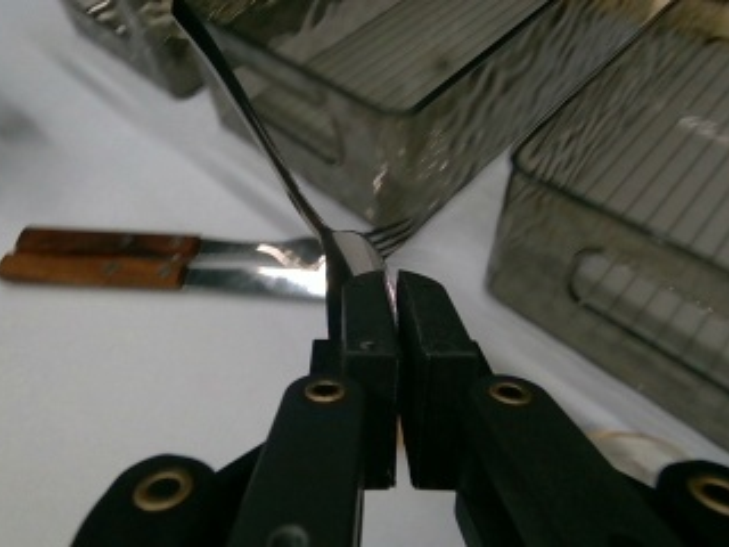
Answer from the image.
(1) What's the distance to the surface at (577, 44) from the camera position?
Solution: 26.5 cm
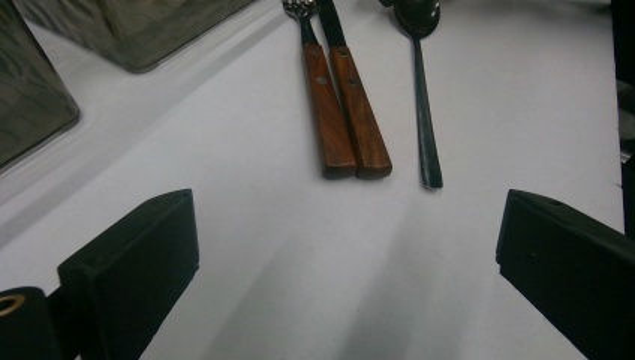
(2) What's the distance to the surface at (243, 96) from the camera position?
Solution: 18.4 cm
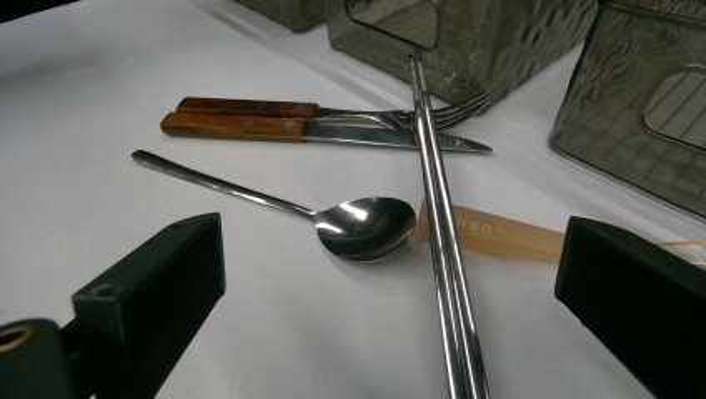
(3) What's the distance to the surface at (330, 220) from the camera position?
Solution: 16.5 cm
